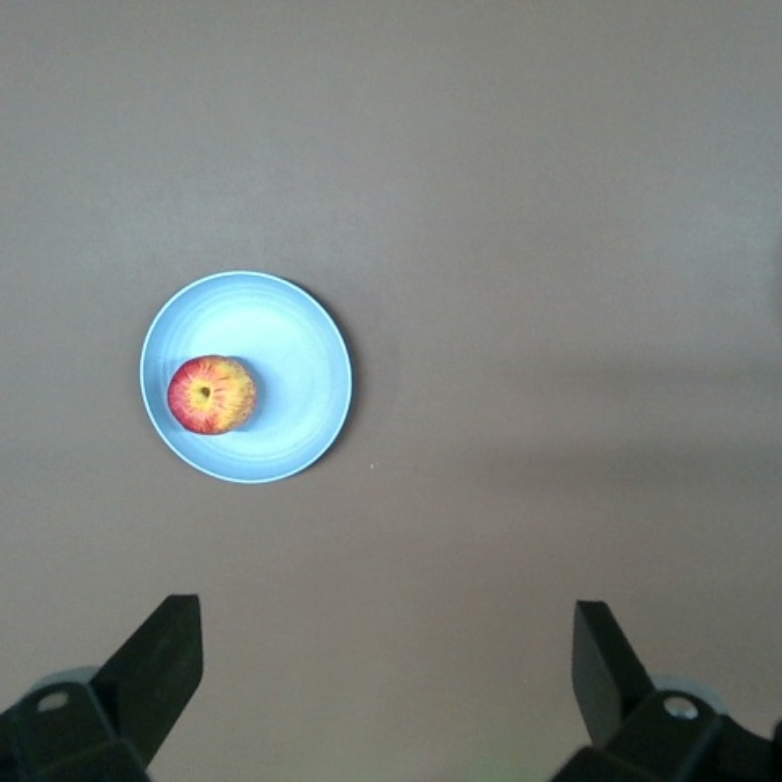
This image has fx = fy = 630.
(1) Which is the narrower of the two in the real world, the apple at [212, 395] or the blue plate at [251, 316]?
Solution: the apple
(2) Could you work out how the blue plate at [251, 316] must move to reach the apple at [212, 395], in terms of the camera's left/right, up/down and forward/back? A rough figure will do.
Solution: left 0.02 metres, then down 0.07 metres, then back 0.05 metres
